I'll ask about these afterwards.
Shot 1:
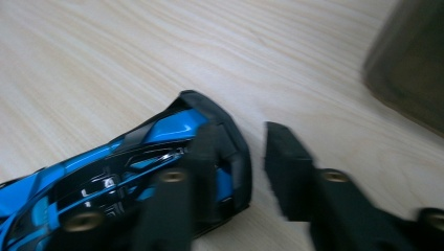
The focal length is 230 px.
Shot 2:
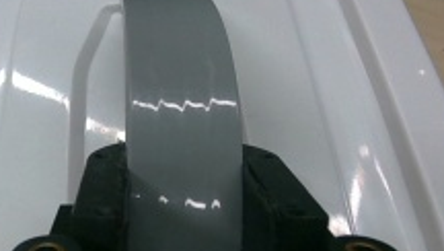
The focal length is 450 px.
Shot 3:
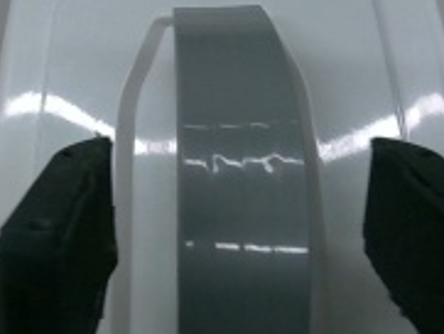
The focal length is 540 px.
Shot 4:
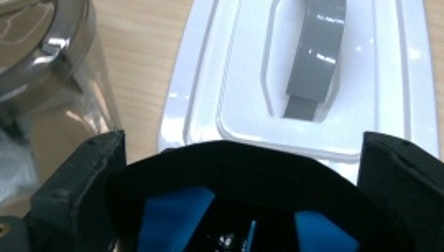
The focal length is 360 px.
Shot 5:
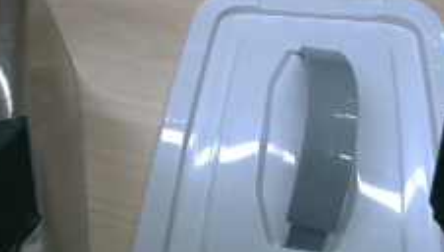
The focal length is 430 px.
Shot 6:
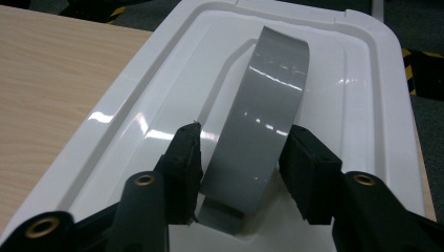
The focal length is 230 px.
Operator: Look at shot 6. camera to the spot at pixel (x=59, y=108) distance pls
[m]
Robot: 0.29 m.
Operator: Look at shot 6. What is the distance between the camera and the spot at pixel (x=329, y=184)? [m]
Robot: 0.07 m.
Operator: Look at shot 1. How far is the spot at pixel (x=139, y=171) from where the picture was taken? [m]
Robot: 0.10 m.
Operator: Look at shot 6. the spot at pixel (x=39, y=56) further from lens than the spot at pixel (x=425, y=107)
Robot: No.
